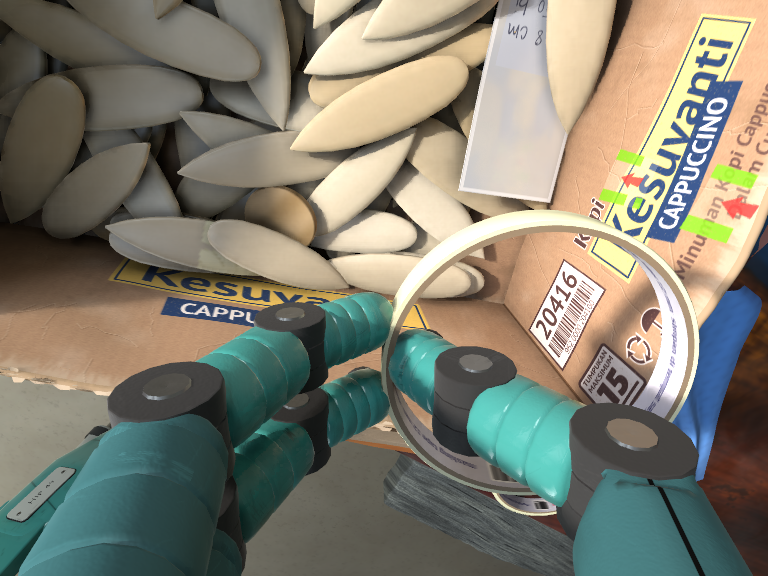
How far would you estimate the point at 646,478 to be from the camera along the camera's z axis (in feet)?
0.23

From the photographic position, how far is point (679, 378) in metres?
0.12

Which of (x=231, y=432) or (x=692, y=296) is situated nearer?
(x=231, y=432)

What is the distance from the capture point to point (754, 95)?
0.488ft

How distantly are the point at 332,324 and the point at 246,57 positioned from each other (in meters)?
0.14

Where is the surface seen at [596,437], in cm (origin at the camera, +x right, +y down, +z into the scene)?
(3.7, 2.6, 7.9)

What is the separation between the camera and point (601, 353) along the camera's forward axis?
20.7 centimetres

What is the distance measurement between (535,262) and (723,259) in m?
0.09

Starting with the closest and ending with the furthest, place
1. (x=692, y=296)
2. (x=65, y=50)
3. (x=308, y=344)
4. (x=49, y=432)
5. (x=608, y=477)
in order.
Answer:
(x=608, y=477) < (x=308, y=344) < (x=692, y=296) < (x=65, y=50) < (x=49, y=432)

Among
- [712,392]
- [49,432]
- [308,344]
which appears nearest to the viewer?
[308,344]

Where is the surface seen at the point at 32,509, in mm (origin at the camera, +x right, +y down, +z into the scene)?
(-376, 237, 489)

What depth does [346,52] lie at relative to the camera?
194 millimetres

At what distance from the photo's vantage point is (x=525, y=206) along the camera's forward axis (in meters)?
0.24

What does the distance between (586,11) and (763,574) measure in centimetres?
50.2

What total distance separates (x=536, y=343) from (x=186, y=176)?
19.6cm

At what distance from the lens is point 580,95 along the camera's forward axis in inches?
8.29

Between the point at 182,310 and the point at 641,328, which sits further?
the point at 182,310

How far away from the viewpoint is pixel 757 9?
147mm

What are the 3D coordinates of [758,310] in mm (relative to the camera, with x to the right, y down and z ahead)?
(232, 14, 283)

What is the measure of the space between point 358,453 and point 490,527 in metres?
0.60

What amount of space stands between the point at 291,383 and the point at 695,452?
0.07 m

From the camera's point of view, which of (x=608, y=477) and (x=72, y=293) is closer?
(x=608, y=477)

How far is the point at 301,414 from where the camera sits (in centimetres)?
10.7
